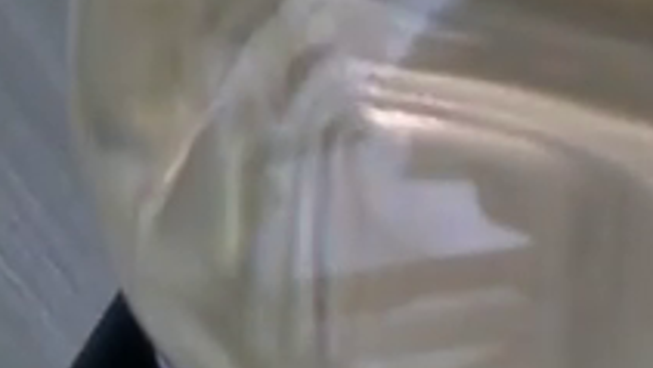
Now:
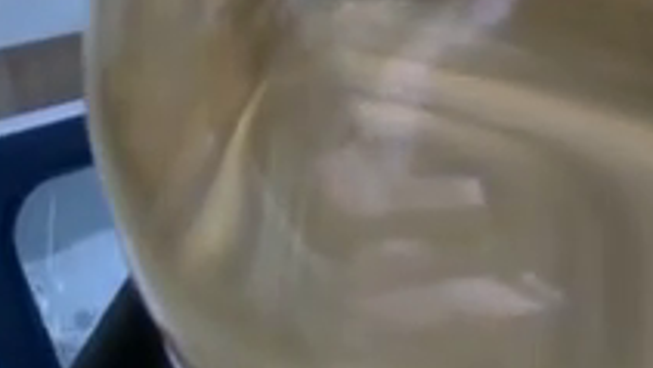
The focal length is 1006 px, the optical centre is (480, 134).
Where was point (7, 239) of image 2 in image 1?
out of view
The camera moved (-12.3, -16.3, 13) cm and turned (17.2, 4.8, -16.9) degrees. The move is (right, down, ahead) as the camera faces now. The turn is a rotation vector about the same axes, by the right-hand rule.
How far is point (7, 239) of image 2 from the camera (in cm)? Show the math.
In image 1: out of view, so can't triangulate
Estimated depth ≈ 20.0 cm
